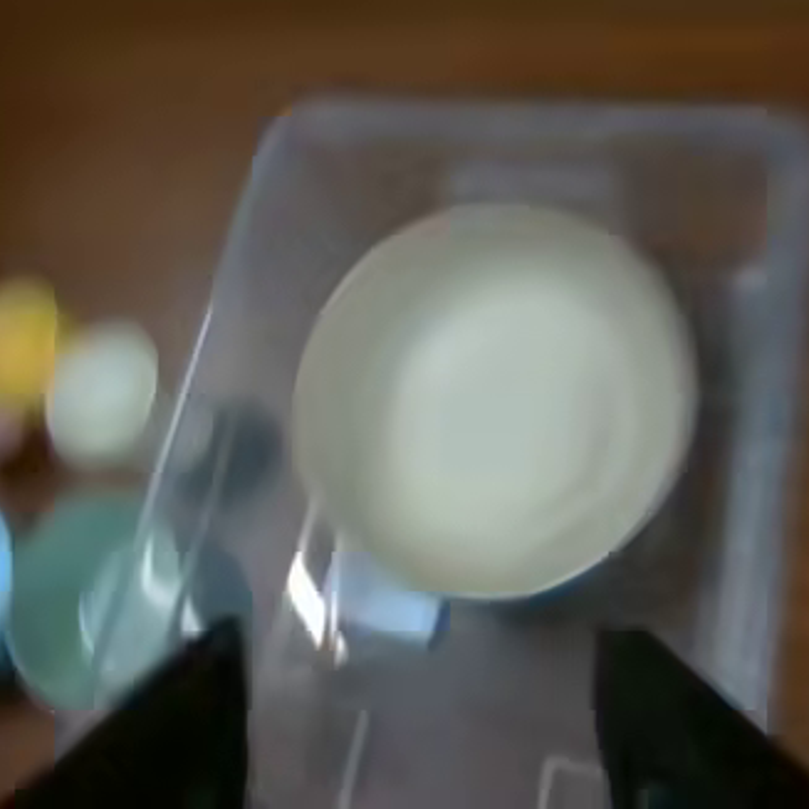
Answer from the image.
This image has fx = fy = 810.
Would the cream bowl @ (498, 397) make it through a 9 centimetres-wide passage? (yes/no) no
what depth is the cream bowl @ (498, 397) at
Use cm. 43.9
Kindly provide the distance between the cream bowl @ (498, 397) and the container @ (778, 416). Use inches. 6.1
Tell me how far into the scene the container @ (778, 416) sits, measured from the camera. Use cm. 32.5
